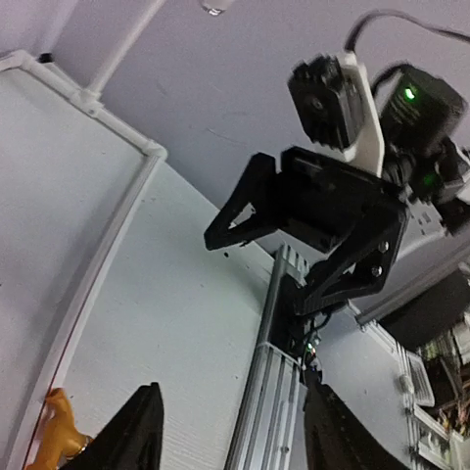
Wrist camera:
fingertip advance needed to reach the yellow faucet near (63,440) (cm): 6
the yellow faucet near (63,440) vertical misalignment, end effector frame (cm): down by 18
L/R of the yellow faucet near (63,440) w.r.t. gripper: left
